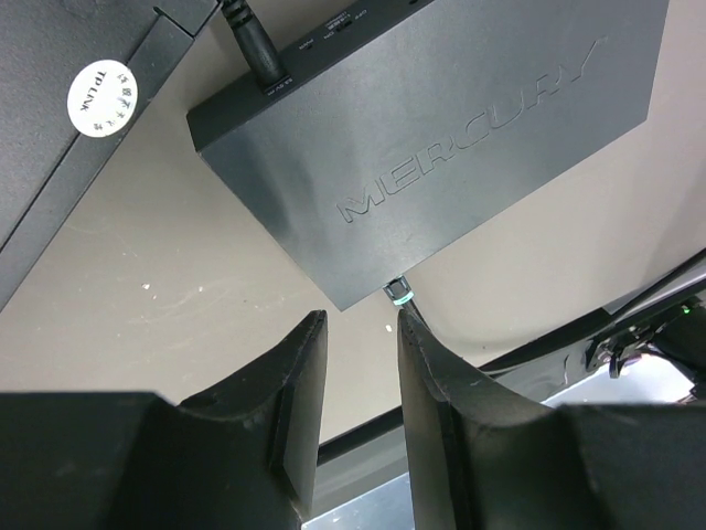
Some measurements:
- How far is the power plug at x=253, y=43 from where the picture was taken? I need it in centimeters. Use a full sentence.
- The range from the camera to the power plug at x=253, y=43 is 11.2 cm.
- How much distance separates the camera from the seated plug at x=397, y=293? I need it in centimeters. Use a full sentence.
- The seated plug at x=397, y=293 sits 21.6 cm from the camera.
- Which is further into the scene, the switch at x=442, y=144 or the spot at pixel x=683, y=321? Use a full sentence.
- As for the switch at x=442, y=144 and the spot at pixel x=683, y=321, the farther away is the spot at pixel x=683, y=321.
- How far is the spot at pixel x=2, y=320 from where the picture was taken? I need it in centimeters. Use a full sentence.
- The spot at pixel x=2, y=320 has a depth from the camera of 15.8 cm.
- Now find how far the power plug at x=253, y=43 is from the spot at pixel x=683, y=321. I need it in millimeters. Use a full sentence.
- The real-world distance between the spot at pixel x=683, y=321 and the power plug at x=253, y=43 is approximately 488 mm.
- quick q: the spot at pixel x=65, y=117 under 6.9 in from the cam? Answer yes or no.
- yes
